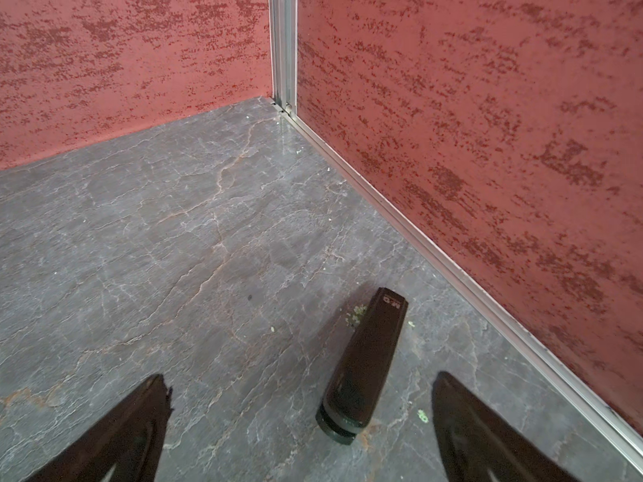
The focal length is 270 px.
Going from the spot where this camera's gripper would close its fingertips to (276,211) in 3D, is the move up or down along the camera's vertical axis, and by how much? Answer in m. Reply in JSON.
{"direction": "up", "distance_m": 0.081}

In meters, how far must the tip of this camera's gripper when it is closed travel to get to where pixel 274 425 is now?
0.12

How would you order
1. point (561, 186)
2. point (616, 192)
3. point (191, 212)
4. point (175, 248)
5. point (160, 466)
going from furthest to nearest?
point (191, 212), point (175, 248), point (561, 186), point (616, 192), point (160, 466)

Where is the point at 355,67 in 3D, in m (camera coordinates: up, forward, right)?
(0.210, 0.353, 0.041)

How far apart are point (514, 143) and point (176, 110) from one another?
0.45 metres

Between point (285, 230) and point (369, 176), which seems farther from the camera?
point (369, 176)

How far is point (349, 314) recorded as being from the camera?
24.4 centimetres

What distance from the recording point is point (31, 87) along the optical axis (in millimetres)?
297

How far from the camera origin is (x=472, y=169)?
0.931ft

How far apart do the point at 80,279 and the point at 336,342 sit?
0.24 m

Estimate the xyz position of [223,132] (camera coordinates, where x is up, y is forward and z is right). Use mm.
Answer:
(149, 384, -146)

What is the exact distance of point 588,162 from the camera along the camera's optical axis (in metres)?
0.21

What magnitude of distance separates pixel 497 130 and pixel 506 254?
0.379ft

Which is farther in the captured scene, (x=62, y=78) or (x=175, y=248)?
(x=62, y=78)

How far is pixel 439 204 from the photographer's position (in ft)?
1.09

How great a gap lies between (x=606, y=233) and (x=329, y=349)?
22.3 cm

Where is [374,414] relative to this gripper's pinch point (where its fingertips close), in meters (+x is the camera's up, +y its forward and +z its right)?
(-0.068, 0.107, 0.046)

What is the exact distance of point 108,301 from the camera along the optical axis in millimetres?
227

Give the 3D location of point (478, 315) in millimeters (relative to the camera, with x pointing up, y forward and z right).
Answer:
(-61, 257, 137)

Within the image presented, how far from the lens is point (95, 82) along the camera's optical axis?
331 mm

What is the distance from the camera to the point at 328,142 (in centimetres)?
46.7

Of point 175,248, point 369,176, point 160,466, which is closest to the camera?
point 160,466

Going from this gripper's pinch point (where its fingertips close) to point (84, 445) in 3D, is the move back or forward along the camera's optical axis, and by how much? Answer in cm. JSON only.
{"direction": "back", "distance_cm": 3.6}

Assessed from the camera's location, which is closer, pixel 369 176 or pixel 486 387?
pixel 486 387

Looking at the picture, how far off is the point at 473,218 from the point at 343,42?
262 millimetres

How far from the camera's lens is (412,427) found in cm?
20.1
